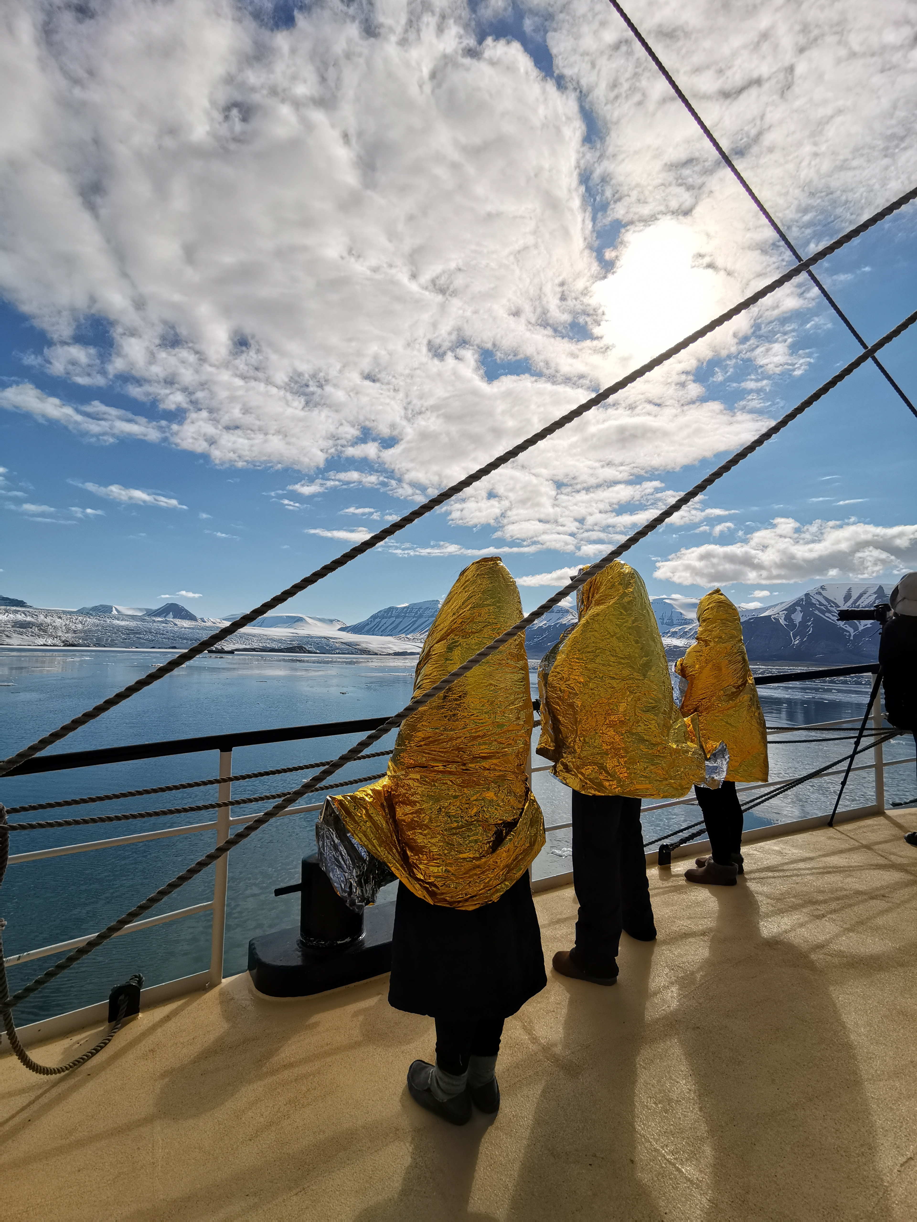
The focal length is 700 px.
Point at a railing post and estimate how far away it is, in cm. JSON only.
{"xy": [221, 870], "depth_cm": 264.2}
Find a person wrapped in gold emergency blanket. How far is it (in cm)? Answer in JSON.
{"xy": [459, 846], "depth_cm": 186.9}
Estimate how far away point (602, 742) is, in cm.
252.8
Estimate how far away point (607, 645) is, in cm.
252.6
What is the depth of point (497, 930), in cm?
198.7
